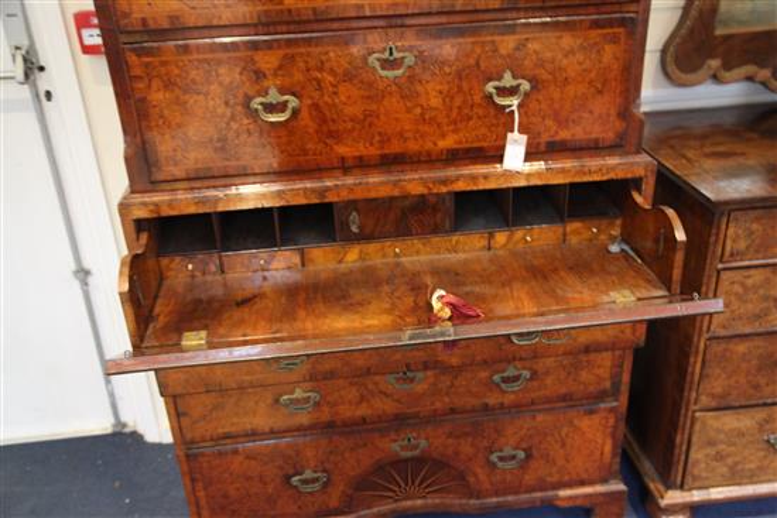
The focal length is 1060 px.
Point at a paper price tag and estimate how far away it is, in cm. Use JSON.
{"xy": [514, 144], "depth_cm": 186.8}
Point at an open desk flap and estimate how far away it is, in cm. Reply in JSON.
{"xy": [396, 302], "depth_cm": 188.6}
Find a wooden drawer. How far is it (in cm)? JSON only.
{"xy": [375, 99], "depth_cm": 182.6}
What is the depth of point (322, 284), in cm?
195.5
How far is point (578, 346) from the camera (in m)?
1.943
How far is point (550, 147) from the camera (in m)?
1.888
